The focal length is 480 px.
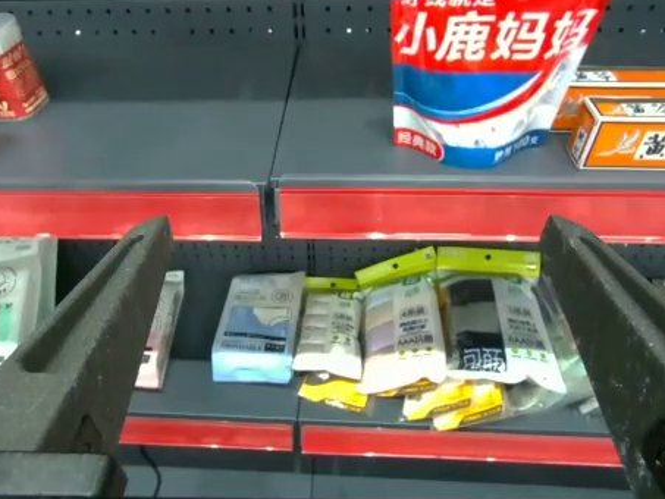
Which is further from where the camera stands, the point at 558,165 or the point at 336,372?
the point at 336,372

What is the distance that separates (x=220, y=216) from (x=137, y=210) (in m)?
0.068

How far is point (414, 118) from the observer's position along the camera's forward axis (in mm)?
383

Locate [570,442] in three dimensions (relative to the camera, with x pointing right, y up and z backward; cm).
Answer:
(30.2, -24.8, -63.3)

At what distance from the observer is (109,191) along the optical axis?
1.257 feet

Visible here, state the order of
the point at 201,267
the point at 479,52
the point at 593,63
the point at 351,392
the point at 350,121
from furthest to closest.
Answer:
the point at 201,267
the point at 351,392
the point at 593,63
the point at 350,121
the point at 479,52

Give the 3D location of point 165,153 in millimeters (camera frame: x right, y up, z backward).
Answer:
(-147, 83, -413)

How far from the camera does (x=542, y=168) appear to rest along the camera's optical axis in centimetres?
38.3

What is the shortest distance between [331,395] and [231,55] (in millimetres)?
466

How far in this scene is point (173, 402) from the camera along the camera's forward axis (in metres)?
0.688

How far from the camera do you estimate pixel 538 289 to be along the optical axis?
74.0cm

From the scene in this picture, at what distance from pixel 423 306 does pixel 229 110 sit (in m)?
0.393

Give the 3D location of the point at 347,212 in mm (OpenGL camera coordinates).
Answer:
(9, 28, -374)

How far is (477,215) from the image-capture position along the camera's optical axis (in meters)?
0.373

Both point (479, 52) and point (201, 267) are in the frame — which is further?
point (201, 267)

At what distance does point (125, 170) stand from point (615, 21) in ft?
1.815

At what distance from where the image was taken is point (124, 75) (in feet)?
1.737

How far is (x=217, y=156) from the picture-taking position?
0.409 meters

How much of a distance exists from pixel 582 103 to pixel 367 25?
281 mm

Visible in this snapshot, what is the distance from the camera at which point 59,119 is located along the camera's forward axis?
1.510 ft

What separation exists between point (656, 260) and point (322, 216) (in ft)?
2.244

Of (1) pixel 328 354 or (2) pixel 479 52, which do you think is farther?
(1) pixel 328 354

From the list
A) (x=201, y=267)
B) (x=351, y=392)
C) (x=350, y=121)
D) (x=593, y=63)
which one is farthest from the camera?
(x=201, y=267)
